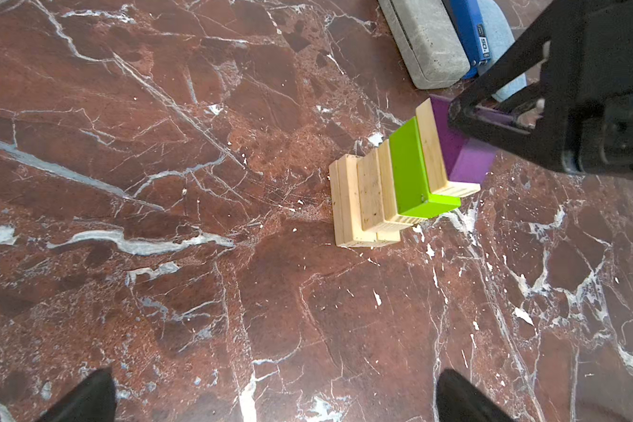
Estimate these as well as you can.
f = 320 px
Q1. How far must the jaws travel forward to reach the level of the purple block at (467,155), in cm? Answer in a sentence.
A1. The gripper's remaining advance to be level with the purple block at (467,155) is 12.4 centimetres.

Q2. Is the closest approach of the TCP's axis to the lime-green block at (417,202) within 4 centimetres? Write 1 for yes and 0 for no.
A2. 0

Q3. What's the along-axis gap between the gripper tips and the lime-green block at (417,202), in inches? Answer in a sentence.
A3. The fingertips would come level with the lime-green block at (417,202) after a forward move of 5.2 inches.

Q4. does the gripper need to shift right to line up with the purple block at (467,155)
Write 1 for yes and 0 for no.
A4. 1

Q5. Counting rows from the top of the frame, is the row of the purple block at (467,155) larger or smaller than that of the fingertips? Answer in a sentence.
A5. The row number is smaller for the purple block at (467,155).

